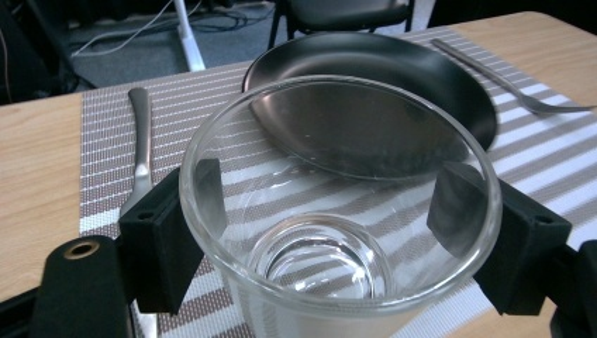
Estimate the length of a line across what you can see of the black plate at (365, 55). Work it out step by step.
Actual size ~ 20.8 cm
Edge pixels: (268, 51), (494, 106)
Size in the image = sqrt((494 - 268)**2 + (106 - 51)**2) = 233 px
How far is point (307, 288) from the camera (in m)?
0.137
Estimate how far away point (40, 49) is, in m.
1.101
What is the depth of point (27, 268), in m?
0.176
